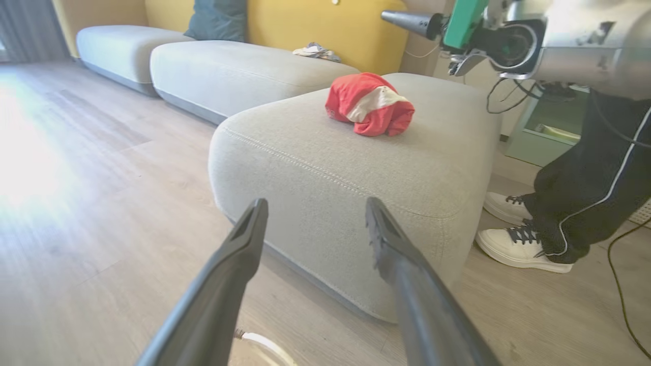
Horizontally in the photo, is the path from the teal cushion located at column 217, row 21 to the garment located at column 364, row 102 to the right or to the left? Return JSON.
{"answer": "right"}

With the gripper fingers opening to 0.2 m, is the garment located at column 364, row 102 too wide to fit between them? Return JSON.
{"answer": false}

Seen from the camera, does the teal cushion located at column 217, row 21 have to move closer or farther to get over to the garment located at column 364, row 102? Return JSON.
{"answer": "closer"}

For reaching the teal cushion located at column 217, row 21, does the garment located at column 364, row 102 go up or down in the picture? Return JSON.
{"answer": "up"}

